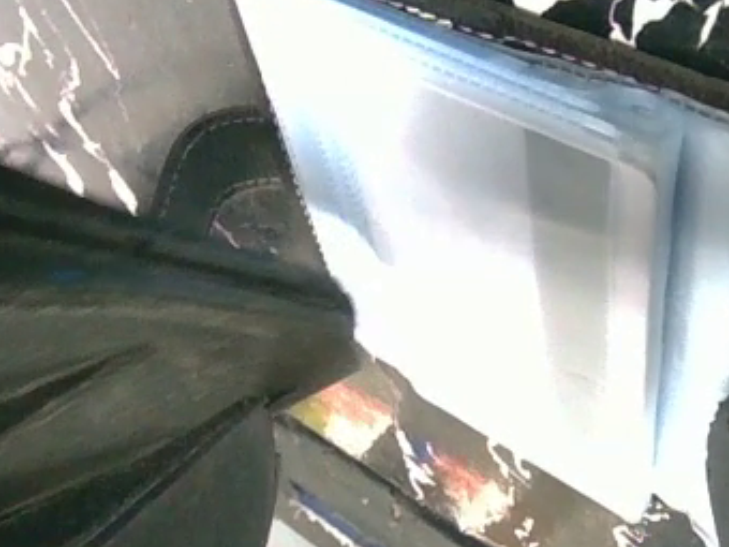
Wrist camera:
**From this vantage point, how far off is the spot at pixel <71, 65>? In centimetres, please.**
Roughly 24 centimetres.

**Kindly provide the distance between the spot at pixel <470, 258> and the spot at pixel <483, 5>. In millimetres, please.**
That's roughly 45 millimetres.

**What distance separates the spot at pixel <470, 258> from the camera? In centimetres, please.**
15 centimetres from the camera.

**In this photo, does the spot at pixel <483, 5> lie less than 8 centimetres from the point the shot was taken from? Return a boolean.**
False

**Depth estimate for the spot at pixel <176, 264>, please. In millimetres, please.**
Depth: 142 millimetres.

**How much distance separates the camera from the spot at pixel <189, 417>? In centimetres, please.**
The camera is 15 centimetres from the spot at pixel <189, 417>.

